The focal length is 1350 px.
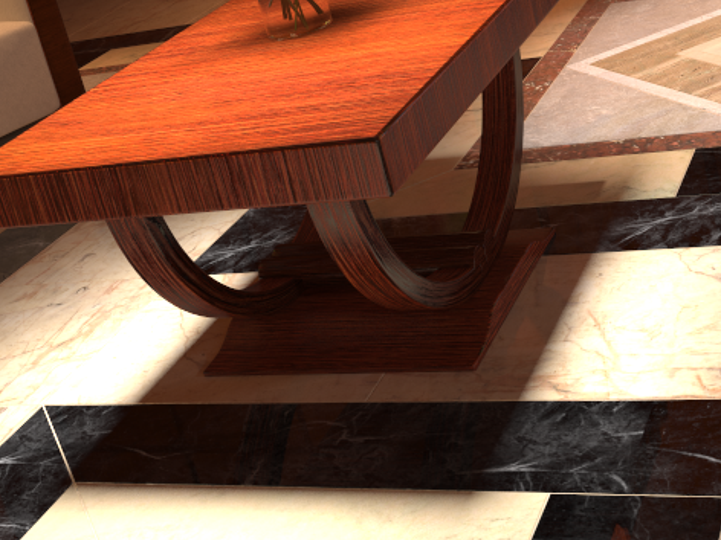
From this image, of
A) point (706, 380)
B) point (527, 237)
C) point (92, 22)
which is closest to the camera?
point (706, 380)

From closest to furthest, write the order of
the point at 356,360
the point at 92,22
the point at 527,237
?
the point at 356,360, the point at 527,237, the point at 92,22

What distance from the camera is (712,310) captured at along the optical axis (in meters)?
2.21

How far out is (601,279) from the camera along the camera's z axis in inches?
94.9

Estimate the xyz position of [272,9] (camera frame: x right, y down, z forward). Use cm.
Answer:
(-15, -45, 231)

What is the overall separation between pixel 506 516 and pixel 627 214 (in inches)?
37.3

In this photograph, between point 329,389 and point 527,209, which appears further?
point 527,209

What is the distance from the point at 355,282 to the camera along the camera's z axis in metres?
2.10

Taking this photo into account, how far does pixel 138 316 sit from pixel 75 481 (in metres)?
0.60

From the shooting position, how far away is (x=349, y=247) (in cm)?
202

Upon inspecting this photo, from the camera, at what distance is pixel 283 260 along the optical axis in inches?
101

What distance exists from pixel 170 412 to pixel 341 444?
1.25 ft

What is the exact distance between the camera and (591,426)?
200 cm

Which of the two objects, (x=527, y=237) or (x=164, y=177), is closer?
(x=164, y=177)

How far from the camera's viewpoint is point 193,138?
1920 millimetres

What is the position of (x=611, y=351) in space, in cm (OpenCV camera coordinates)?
(40, 13, 218)

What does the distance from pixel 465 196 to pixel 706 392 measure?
1.03 metres

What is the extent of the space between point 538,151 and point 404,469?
1.23 meters

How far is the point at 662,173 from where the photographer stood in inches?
109

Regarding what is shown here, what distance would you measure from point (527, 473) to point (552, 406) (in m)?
0.17

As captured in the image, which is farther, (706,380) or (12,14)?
(12,14)

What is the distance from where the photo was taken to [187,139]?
192 cm

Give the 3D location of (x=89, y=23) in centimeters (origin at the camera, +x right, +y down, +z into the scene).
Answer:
(-120, -108, 590)
